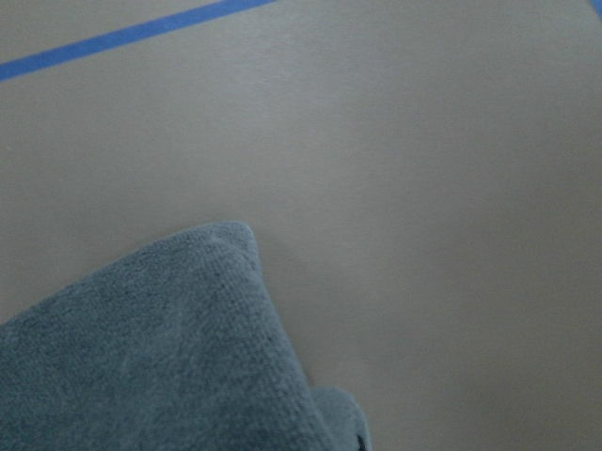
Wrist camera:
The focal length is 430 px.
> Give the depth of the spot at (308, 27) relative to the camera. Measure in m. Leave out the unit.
0.251
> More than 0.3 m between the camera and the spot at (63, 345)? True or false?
False.
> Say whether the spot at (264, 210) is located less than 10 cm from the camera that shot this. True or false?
False.
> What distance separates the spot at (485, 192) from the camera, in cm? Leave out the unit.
23.5
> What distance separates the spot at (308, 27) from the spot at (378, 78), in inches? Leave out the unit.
2.0
